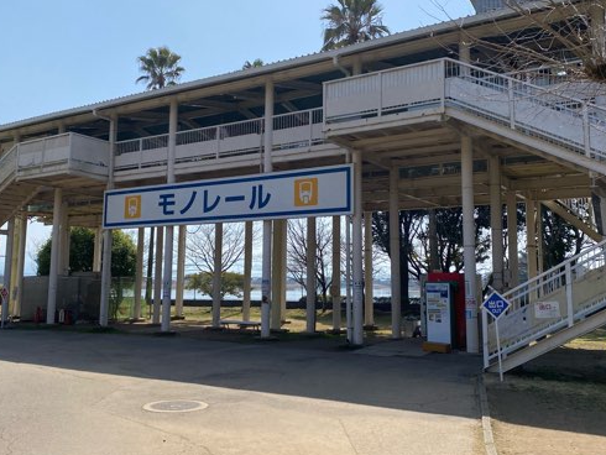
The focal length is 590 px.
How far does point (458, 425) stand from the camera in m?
8.17

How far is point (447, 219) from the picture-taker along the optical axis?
126 feet

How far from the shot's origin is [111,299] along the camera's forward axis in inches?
1156

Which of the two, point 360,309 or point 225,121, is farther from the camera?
point 225,121

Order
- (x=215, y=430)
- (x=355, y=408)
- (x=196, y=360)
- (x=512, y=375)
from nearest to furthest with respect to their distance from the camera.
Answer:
(x=215, y=430), (x=355, y=408), (x=512, y=375), (x=196, y=360)

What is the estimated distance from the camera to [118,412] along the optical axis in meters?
8.89

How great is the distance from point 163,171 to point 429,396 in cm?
1592

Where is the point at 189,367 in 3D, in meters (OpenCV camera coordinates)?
(-2.63, 3.25, 13.80)

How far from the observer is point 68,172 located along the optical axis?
22918 millimetres

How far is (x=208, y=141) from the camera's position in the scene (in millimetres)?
22133

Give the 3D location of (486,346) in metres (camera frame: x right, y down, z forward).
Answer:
(3.82, 2.48, 12.40)

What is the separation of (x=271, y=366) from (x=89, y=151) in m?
14.1

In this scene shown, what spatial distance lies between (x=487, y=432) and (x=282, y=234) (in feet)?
59.6

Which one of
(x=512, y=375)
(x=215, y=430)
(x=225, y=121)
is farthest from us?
(x=225, y=121)

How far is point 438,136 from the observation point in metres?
17.0

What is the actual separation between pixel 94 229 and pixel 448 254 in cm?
2231

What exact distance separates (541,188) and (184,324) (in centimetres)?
1645

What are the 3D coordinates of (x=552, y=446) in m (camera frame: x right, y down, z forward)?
(2.95, 2.60, 7.10)

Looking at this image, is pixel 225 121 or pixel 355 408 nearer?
pixel 355 408

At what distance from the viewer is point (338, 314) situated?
24497mm

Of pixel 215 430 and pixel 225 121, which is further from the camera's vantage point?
pixel 225 121

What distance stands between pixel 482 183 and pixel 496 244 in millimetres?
2923

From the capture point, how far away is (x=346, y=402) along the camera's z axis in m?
9.82
